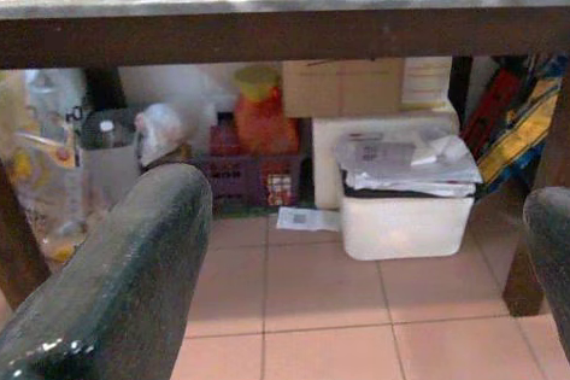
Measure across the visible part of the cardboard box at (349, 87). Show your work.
Actual span ≈ 30.3 cm
Opposite edges: (283, 89), (401, 87)
Span in pixels = sqrt((401 - 283)^2 + (89 - 87)^2) = 118 px
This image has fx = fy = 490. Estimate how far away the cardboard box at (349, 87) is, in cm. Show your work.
Depth = focal length * actual span / span in pixels = 490 * 30.3 / 118 = 125.8 cm
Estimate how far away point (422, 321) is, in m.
1.095
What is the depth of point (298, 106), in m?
1.251
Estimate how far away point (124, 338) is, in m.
0.063
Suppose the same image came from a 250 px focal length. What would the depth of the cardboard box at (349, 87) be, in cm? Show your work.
Depth = focal length * actual span / span in pixels = 250 * 30.3 / 118 = 64.2 cm
